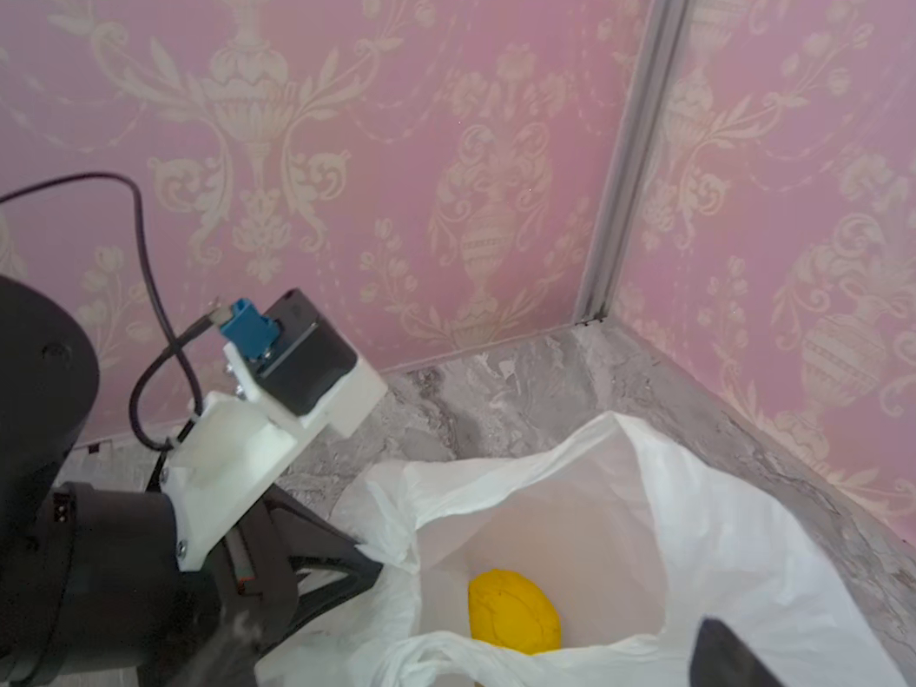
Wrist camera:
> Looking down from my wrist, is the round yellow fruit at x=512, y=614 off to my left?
no
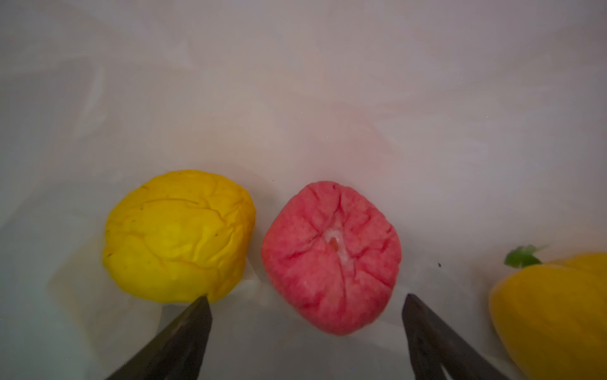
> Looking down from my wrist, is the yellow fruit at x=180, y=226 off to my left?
yes
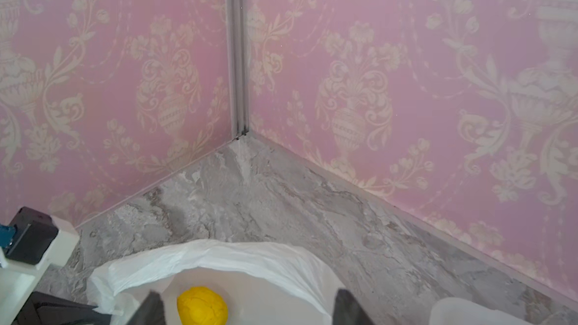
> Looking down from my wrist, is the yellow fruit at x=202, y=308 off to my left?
yes
